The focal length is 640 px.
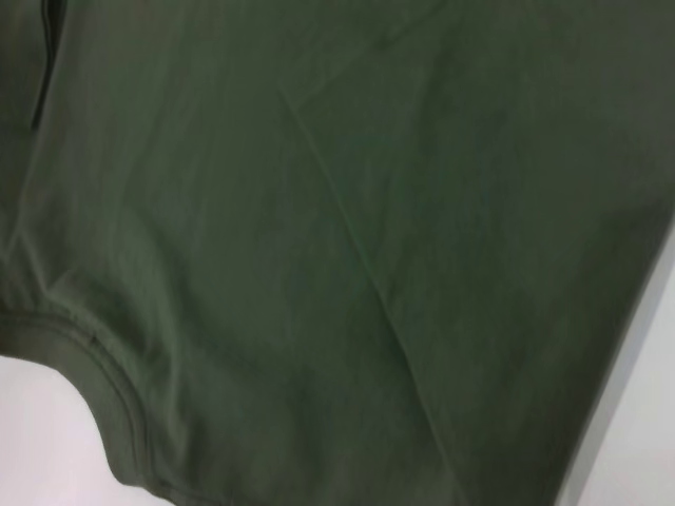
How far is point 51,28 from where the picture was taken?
394 mm

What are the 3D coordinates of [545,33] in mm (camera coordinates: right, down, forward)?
(70, -77, 225)

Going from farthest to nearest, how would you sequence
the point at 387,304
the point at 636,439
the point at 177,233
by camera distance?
the point at 177,233, the point at 387,304, the point at 636,439

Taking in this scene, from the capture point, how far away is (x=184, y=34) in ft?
1.08

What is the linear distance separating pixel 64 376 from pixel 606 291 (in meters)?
0.27

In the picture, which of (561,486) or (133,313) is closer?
(561,486)

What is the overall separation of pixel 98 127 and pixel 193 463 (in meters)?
0.19

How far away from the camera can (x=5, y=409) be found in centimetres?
36.7

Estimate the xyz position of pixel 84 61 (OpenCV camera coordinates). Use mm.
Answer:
(-149, -111, 371)

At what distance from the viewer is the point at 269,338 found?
27.1cm

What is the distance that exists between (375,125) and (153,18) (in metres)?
0.16

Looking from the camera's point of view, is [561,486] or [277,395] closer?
[561,486]

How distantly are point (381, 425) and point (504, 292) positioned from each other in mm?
68

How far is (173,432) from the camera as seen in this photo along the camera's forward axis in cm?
29.2

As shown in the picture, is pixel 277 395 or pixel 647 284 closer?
pixel 647 284

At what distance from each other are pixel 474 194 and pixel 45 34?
30.2 cm

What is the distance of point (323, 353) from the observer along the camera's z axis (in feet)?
0.84

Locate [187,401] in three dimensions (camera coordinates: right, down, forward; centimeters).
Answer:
(-7.1, 6.6, 29.0)

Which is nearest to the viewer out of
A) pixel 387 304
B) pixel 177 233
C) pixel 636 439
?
pixel 636 439

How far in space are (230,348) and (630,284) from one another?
0.538 feet

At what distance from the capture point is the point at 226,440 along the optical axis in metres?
0.28

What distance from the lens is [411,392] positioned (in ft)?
0.77

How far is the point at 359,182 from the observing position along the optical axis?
258 mm
